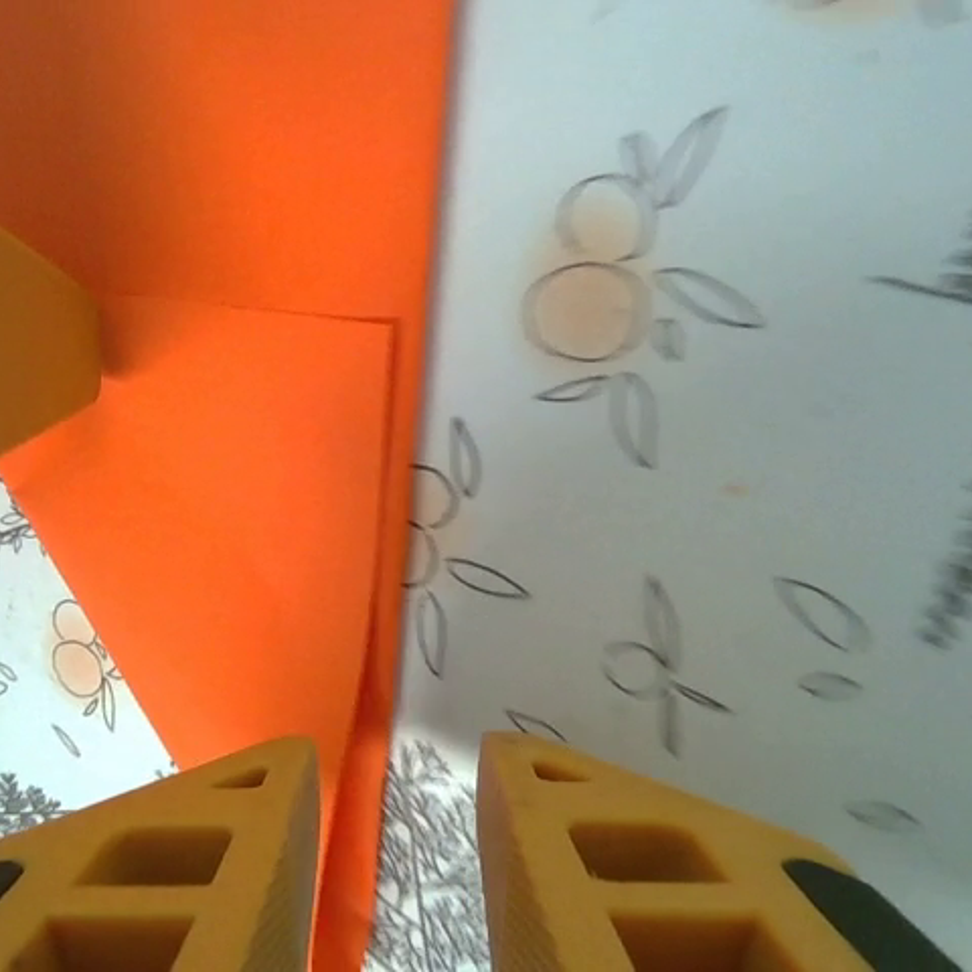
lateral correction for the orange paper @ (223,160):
left
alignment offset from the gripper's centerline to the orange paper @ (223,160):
2.2 cm left and 6.4 cm up
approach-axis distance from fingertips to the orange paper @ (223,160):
4.0 cm
